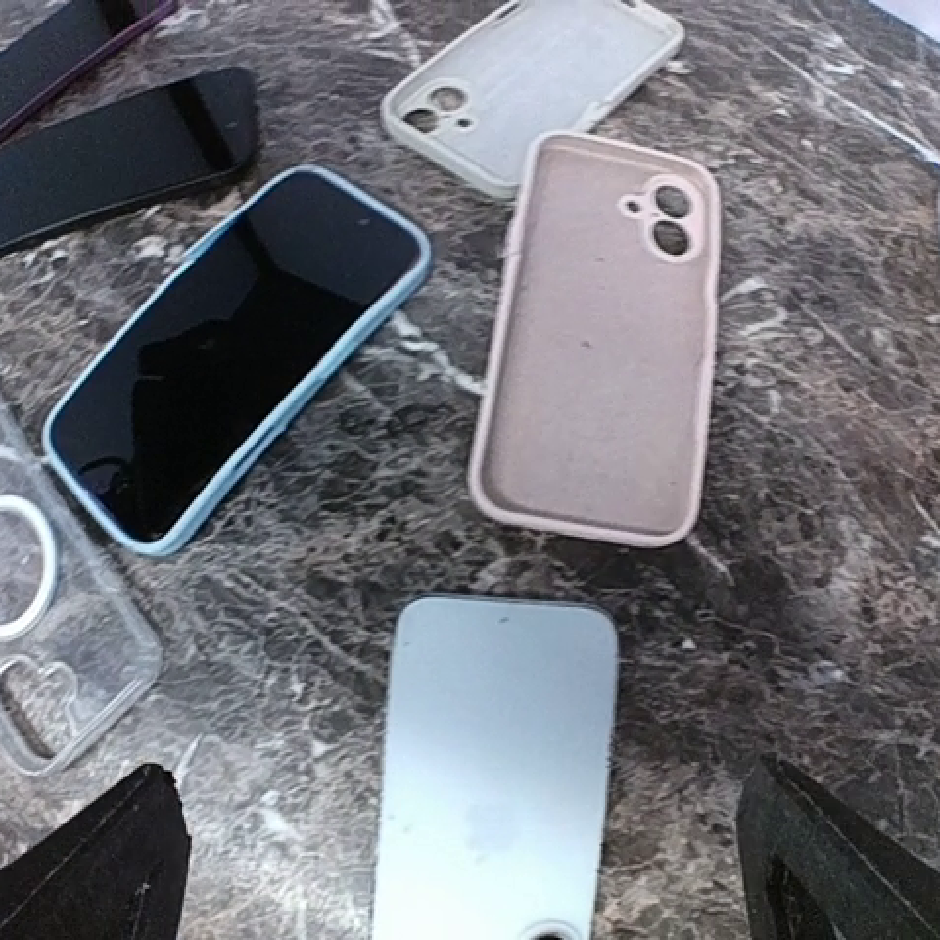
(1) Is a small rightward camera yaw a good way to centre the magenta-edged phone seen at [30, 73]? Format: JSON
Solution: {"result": "no"}
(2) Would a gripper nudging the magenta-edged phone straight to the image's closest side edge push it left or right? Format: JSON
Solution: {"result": "left"}
